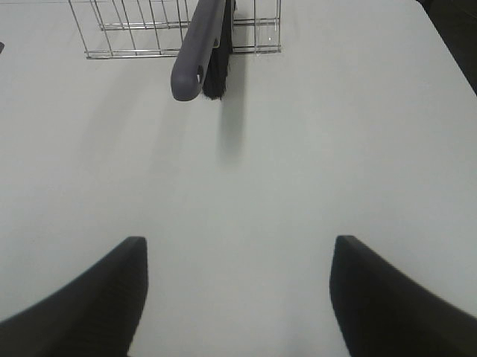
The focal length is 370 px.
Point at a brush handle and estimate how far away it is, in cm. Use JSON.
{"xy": [203, 37], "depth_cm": 37.4}
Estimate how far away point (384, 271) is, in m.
0.093
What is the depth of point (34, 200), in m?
0.417
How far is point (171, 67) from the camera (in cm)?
56.2
